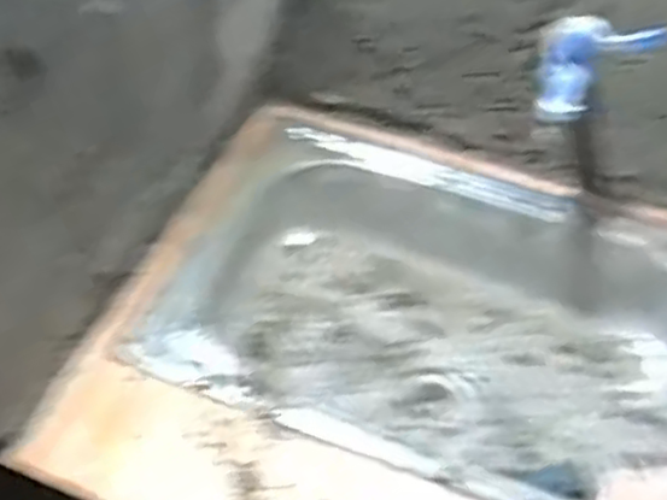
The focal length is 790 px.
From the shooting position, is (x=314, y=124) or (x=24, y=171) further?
(x=314, y=124)

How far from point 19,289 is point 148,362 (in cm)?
15.7

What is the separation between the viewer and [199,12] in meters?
0.70

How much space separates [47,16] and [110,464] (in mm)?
316

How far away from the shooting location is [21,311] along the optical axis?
0.52m

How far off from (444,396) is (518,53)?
36.9 centimetres

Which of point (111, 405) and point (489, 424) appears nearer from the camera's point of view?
point (111, 405)

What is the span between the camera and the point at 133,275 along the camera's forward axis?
70.7 cm

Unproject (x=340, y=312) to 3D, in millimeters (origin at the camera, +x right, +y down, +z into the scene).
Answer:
(5, 70, 906)

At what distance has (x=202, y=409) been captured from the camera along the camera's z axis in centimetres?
61.6

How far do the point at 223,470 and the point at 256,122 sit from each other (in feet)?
1.49

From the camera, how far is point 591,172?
2.949ft

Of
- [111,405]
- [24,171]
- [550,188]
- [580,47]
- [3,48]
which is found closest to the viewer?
[3,48]

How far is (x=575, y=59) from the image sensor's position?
717 mm

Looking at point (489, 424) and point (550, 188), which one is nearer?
point (489, 424)

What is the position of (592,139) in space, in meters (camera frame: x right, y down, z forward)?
(0.271, -0.119, 0.882)

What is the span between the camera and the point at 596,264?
2.925 ft

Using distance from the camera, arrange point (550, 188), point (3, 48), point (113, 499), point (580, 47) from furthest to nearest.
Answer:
point (550, 188) → point (580, 47) → point (113, 499) → point (3, 48)

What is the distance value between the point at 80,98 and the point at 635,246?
591 mm

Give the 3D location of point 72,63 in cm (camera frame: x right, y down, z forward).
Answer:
(-16.8, -12.0, 48.9)

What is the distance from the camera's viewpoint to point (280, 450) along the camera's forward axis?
60.2 centimetres

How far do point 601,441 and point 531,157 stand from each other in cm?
30.2

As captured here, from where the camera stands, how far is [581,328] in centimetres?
93.4
